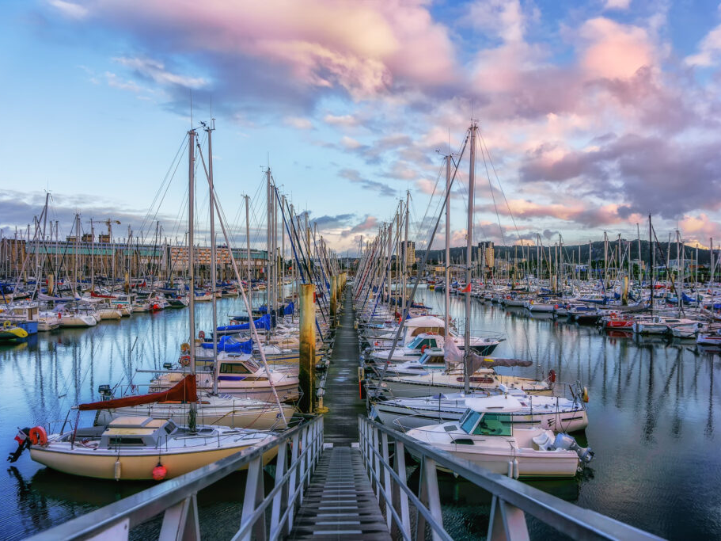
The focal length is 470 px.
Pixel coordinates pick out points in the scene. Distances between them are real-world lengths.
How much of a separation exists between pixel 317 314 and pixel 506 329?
23.7m

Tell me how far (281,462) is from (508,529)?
3648 millimetres

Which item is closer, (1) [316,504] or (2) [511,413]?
(1) [316,504]

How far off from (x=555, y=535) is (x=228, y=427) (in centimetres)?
1058

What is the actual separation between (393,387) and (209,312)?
55.3 metres

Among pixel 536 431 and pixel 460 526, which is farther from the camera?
pixel 536 431

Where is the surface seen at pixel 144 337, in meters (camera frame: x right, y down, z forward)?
(-20.48, 6.39, 44.38)

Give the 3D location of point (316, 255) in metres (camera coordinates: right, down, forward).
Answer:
(-5.01, -1.67, 53.14)

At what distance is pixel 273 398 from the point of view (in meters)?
20.2

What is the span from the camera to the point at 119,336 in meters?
45.2

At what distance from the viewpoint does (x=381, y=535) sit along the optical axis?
5.34m

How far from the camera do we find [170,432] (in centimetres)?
1534

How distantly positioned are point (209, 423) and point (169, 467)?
10.1 feet

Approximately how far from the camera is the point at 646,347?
41496 mm

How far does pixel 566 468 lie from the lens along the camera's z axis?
14.7 metres

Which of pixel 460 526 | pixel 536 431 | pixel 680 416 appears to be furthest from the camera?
pixel 680 416

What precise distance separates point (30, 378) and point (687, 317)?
59.2 metres

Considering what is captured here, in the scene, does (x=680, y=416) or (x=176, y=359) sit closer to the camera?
(x=680, y=416)

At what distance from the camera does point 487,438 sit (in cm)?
1462

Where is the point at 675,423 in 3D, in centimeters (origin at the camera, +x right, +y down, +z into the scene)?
(1439, 700, 2203)

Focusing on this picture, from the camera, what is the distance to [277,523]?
4.71 metres

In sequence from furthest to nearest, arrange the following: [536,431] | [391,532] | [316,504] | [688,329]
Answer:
[688,329], [536,431], [316,504], [391,532]

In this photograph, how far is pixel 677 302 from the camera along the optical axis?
64.6 meters
